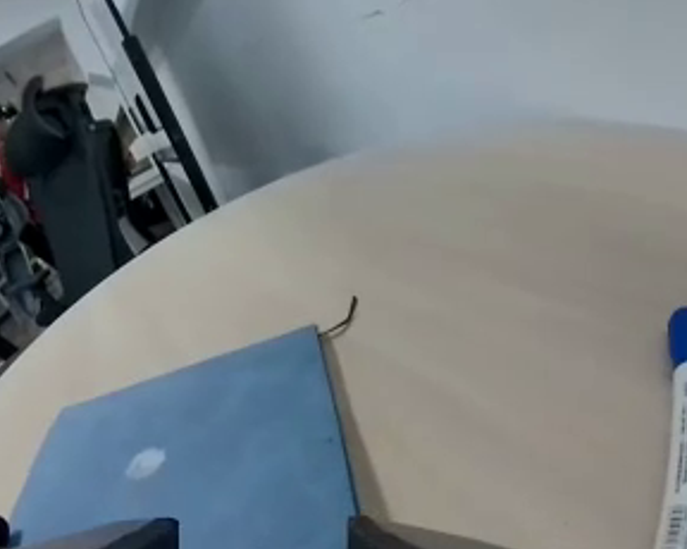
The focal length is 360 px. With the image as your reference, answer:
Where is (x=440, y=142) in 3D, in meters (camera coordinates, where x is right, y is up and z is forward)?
(0.166, 0.223, 0.620)

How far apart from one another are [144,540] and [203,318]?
244 mm

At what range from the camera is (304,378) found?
189mm

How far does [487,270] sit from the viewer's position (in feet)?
0.82

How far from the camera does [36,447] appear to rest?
0.19 metres

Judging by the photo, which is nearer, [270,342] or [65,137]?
[270,342]

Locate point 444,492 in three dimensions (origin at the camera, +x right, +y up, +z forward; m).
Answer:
(0.043, -0.082, 0.126)

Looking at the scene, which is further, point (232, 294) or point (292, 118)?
point (292, 118)

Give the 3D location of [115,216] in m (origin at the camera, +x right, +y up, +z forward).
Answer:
(-0.454, 0.136, 0.644)

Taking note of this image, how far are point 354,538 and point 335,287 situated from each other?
8.11 inches

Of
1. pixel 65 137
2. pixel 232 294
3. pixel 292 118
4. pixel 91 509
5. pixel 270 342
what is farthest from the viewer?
pixel 292 118

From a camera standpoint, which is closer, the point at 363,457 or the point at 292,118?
the point at 363,457

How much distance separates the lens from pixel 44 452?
17.5cm

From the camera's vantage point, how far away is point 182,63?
1.68m

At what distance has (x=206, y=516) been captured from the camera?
0.12 m

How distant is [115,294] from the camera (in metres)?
0.44

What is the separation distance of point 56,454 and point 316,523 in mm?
193

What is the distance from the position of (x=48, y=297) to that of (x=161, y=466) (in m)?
1.41

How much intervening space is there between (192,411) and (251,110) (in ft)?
5.00

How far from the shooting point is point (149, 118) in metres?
0.90

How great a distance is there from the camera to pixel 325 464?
138 mm

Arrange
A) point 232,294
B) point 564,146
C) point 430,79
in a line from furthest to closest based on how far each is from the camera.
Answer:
point 430,79 > point 564,146 > point 232,294

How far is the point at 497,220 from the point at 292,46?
3.389 feet
